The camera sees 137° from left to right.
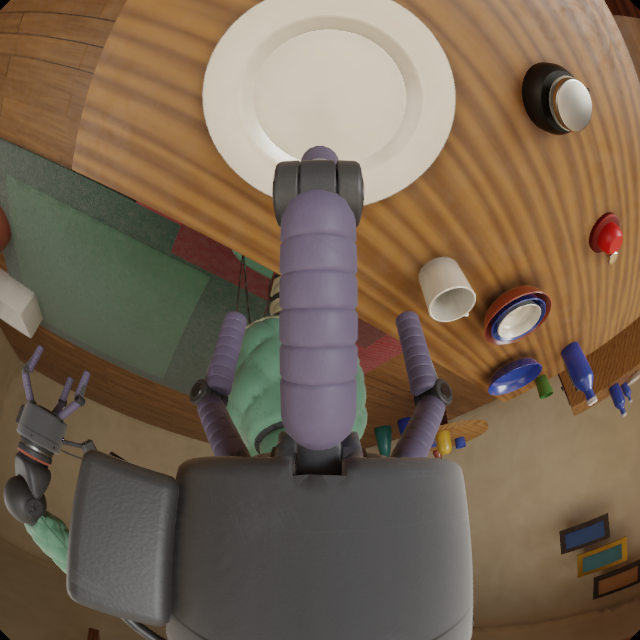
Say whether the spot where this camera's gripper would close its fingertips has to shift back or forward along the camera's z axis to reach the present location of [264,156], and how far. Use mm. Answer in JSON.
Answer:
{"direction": "forward", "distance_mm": 175}

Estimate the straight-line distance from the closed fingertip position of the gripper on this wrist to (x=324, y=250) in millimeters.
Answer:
91

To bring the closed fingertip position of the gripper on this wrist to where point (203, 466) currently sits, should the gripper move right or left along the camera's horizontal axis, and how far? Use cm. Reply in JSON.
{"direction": "left", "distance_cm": 2.3}

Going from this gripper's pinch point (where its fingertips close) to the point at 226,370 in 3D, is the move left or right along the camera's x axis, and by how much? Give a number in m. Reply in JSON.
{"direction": "left", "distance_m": 0.046}

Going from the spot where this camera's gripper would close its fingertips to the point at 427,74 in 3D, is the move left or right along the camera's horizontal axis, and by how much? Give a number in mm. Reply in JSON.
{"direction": "right", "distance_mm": 130}

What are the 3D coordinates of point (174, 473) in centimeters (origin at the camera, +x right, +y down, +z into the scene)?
(-263.0, 277.5, 380.1)

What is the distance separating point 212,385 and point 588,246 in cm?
75.4

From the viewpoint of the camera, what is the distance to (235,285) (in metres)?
1.47

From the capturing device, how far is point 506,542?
1841mm

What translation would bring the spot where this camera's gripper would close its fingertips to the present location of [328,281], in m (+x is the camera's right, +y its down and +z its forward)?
(0.001, 0.015, -0.091)

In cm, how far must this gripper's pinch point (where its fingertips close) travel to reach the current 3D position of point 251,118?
28.9

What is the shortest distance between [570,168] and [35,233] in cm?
251.6

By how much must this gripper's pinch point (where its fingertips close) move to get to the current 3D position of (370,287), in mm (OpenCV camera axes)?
(98, -42, 381)

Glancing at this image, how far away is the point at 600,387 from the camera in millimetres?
1115

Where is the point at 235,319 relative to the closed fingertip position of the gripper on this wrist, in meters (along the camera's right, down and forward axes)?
(-0.047, 0.020, 0.013)

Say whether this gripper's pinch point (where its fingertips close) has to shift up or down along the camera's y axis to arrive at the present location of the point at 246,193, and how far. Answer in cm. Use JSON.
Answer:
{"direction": "up", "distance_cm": 17.0}

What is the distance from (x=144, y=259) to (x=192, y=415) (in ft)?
8.99

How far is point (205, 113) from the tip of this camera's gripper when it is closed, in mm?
304

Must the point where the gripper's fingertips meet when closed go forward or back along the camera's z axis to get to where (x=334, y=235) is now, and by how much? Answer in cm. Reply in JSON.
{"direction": "back", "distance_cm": 9.0}

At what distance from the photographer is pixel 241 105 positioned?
25.0cm
